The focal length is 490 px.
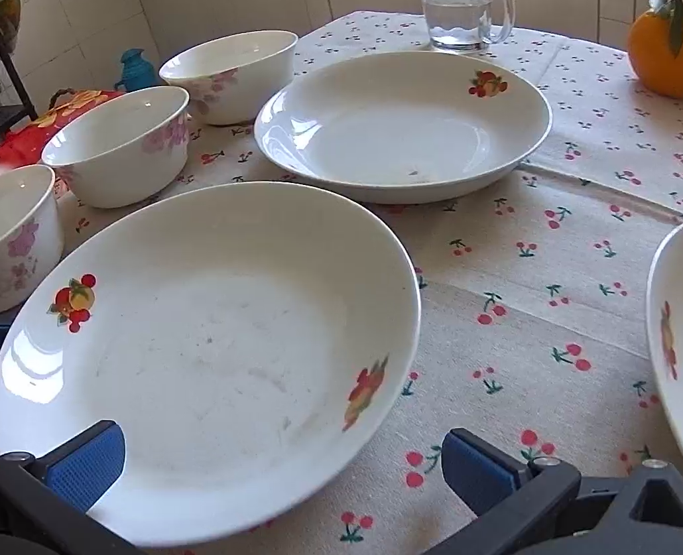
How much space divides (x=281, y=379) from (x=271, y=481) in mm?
46

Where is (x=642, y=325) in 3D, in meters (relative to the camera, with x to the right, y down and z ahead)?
(0.134, 0.018, 0.189)

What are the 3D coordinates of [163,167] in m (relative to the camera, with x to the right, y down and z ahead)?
(-0.111, -0.072, 0.295)

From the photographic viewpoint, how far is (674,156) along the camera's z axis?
27.8cm

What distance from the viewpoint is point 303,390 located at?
0.597 ft

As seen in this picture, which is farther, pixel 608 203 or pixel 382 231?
pixel 608 203

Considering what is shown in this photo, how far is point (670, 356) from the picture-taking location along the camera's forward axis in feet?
0.517

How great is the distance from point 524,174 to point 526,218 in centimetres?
4.1

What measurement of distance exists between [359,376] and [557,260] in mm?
119

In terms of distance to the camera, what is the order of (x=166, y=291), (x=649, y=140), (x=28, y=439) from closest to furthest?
(x=28, y=439), (x=166, y=291), (x=649, y=140)

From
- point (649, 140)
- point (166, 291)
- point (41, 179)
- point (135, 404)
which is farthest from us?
point (649, 140)

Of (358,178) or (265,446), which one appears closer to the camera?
(265,446)

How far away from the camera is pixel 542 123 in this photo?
259mm

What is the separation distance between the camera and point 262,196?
0.238 metres

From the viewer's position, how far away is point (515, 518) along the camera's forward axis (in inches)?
2.76

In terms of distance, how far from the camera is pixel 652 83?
0.341 m

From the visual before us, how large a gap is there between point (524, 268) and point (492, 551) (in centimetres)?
18.0

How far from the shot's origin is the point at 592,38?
3.101 ft

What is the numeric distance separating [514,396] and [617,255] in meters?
0.102

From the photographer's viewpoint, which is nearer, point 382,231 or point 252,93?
point 382,231

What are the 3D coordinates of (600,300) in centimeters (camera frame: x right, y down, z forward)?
(11.8, 0.8, 20.2)

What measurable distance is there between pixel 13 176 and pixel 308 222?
213 mm

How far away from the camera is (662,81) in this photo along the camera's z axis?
0.329 meters
